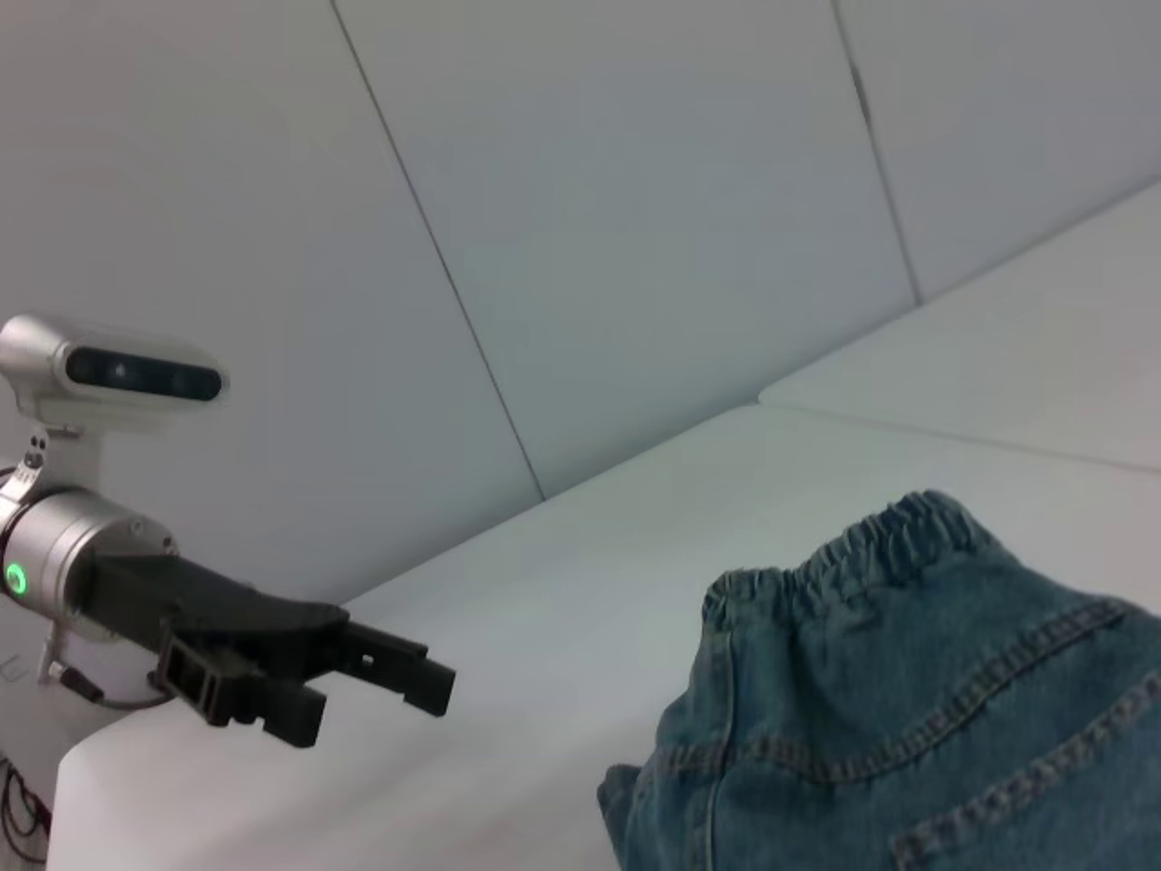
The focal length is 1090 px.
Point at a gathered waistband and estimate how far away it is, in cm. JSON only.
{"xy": [884, 552], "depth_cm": 40.5}
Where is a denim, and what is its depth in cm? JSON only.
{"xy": [904, 703], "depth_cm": 37.2}
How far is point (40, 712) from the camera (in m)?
0.784
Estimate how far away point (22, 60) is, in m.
0.725
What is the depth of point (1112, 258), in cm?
91.3
